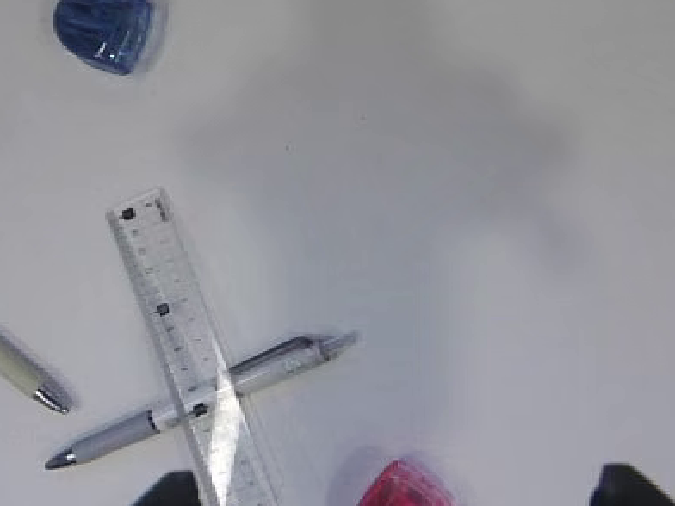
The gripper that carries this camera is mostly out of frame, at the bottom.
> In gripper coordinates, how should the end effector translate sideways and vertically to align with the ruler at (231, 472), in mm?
68 millimeters to the left, 151 millimeters down
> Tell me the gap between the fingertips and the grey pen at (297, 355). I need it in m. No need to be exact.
0.26 meters
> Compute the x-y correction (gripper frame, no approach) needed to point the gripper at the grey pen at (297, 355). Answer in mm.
37 millimeters to the left, 100 millimeters down
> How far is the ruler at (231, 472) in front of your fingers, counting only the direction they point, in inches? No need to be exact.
9 inches
